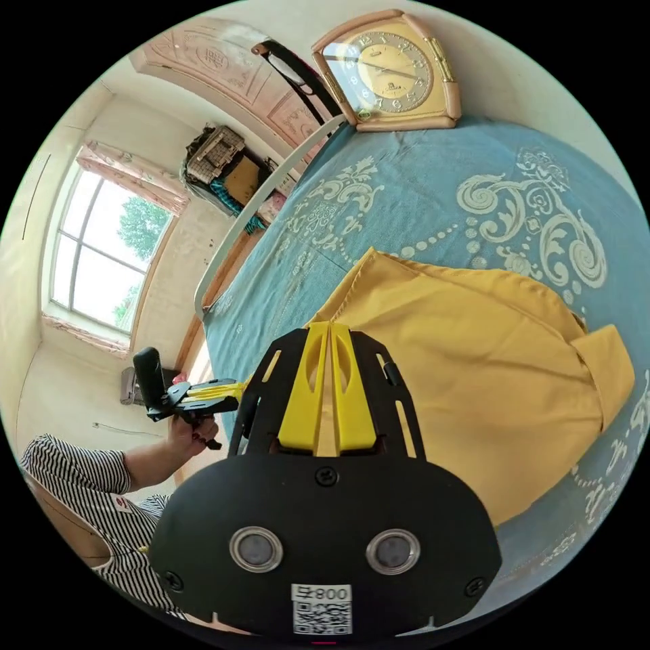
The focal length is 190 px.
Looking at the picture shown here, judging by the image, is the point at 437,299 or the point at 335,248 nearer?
the point at 437,299

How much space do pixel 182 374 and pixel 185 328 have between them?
0.94m

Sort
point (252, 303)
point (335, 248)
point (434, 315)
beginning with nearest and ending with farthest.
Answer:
point (434, 315) < point (335, 248) < point (252, 303)

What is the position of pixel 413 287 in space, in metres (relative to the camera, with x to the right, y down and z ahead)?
(0.097, -0.048, 0.196)

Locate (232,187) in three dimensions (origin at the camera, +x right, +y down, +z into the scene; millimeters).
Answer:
(-891, -1357, 1370)

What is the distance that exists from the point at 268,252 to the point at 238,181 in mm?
1636

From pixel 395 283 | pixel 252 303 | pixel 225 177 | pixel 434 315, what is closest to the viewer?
pixel 434 315

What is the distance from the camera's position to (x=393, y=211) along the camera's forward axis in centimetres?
26.2

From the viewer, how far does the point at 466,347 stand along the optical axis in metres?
0.14

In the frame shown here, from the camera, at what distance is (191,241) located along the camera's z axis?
1924 millimetres

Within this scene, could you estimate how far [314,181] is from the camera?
452mm

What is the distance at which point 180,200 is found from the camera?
150.3 cm

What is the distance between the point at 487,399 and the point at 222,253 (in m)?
0.69

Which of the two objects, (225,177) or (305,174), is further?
(225,177)

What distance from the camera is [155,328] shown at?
2.26m

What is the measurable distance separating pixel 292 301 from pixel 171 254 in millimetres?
2646

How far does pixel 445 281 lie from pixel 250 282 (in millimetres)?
468

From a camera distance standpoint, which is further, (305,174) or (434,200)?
(305,174)

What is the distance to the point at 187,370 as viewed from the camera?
2.72 metres

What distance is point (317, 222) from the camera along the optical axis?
38.3 centimetres

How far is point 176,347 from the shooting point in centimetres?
267.6

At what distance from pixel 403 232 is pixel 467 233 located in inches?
3.59

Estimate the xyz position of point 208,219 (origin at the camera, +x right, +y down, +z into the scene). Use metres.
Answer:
(-1.470, -1.397, 1.865)
